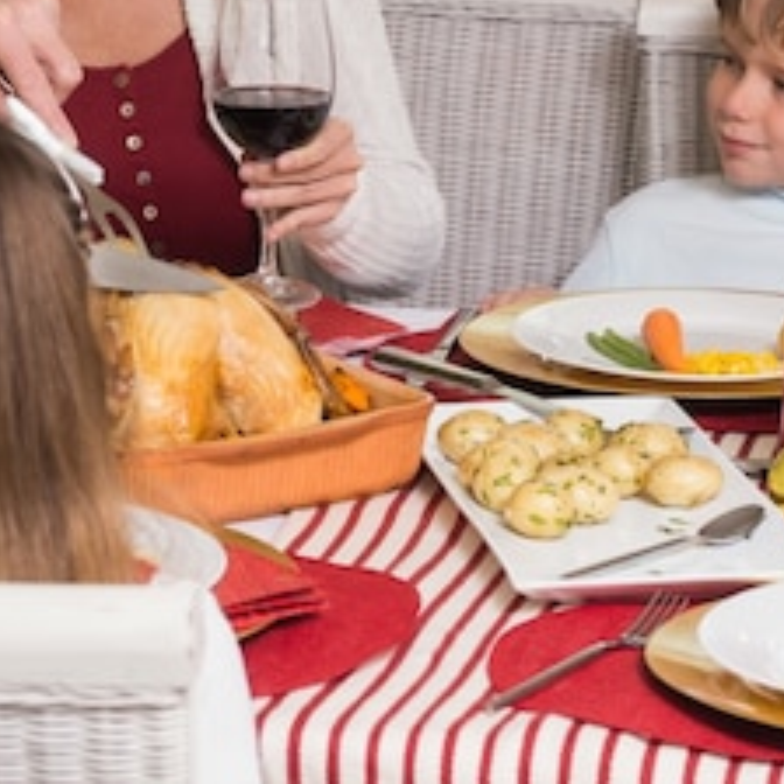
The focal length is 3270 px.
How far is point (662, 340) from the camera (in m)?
2.244
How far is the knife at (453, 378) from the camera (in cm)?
220.1
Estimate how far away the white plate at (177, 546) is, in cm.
170.7
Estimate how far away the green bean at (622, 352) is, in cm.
226.6
